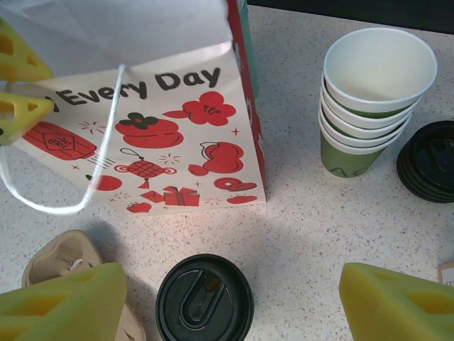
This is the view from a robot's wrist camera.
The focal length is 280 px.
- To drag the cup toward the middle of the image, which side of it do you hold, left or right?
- left
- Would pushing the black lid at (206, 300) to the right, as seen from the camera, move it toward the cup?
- yes
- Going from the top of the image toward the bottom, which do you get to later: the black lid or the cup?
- the black lid
